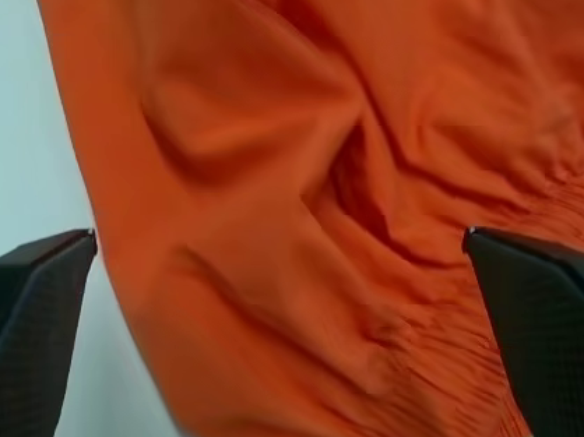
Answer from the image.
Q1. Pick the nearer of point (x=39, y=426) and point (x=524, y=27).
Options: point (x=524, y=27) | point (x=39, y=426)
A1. point (x=39, y=426)

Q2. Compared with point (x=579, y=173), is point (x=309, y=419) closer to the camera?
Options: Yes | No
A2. Yes

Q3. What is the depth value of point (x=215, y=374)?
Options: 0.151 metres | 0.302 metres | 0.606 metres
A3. 0.151 metres

